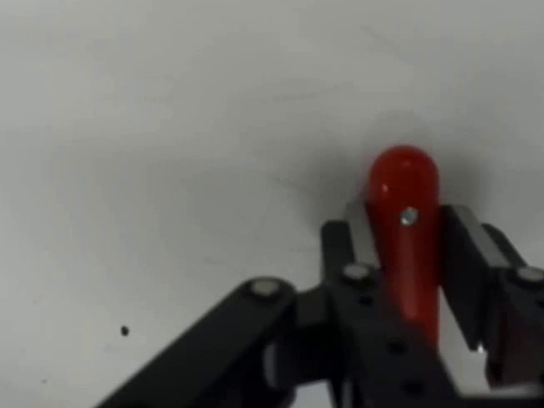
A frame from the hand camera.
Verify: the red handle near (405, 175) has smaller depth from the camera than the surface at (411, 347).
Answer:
no
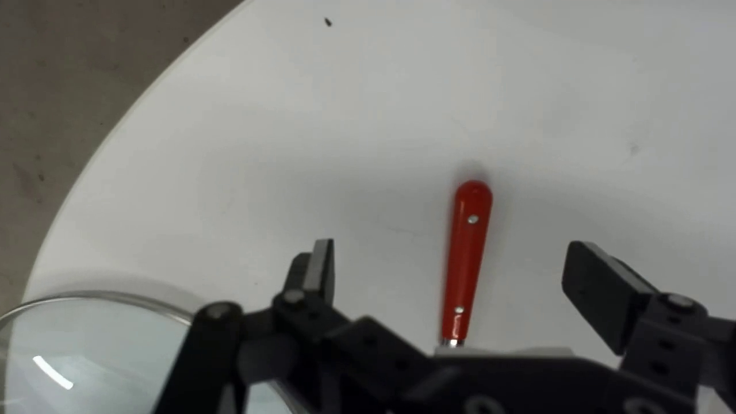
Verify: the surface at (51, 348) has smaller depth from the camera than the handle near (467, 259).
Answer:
no
